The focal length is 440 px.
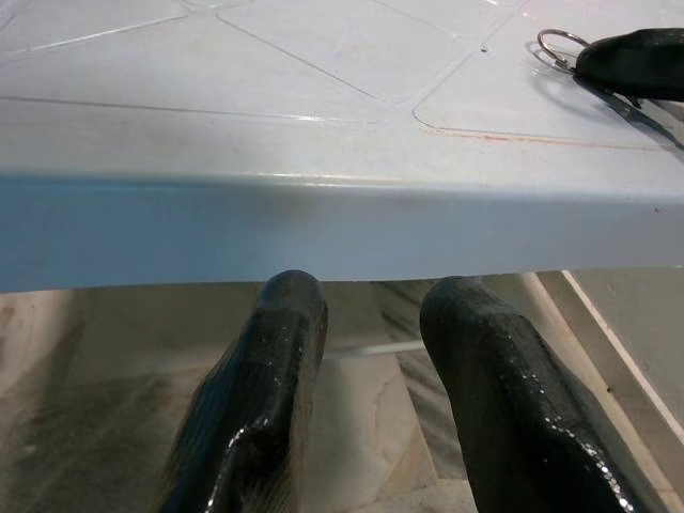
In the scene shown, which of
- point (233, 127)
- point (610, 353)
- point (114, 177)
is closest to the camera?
point (114, 177)

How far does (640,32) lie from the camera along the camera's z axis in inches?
8.42

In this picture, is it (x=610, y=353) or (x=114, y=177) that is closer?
(x=114, y=177)

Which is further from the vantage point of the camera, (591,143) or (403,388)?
(403,388)

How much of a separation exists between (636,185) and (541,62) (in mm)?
123

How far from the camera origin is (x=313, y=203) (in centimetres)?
12.9

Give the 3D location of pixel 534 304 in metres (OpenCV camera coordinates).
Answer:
(0.502, 0.123, 1.163)

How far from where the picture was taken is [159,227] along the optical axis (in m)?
0.122

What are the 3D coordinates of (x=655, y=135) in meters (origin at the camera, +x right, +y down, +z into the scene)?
(0.146, -0.059, 0.206)

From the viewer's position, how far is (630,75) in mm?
220

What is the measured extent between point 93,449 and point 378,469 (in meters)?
0.525

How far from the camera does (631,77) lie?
22.0 centimetres

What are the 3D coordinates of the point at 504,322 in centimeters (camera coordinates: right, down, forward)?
(2.7, 1.1, 7.4)

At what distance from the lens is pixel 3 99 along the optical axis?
126 millimetres

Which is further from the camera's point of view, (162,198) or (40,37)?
(40,37)

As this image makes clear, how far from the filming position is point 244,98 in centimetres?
15.4

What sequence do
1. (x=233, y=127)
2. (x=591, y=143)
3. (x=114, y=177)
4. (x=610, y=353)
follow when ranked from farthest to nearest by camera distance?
(x=610, y=353) → (x=591, y=143) → (x=233, y=127) → (x=114, y=177)

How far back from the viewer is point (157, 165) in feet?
0.386

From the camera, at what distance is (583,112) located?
211 mm

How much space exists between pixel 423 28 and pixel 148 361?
84.5cm

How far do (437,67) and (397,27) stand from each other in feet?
0.171

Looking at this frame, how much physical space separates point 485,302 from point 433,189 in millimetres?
64

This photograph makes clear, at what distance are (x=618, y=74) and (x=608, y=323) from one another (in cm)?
95.8
